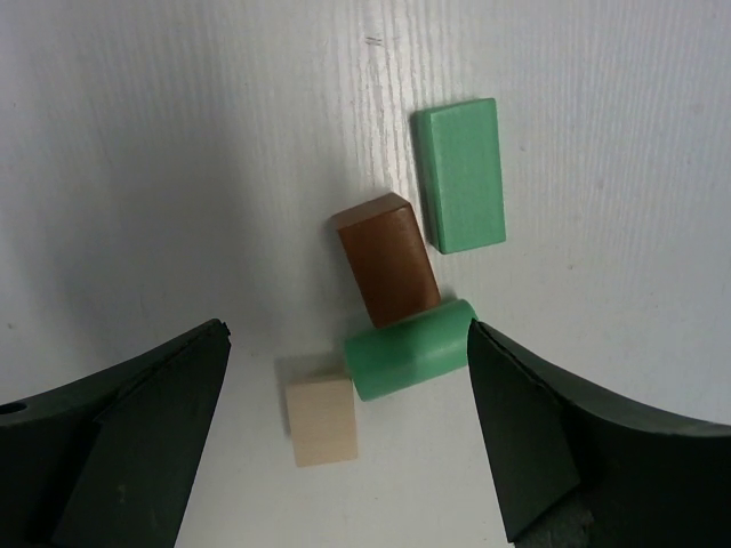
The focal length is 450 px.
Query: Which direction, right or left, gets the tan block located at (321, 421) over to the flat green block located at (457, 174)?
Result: right
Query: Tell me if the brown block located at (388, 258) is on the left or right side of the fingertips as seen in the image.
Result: right
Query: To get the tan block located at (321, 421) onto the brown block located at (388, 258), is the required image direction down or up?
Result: up
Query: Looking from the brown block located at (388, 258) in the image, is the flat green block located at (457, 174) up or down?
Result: up
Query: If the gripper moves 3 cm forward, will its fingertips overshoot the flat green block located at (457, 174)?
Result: nope
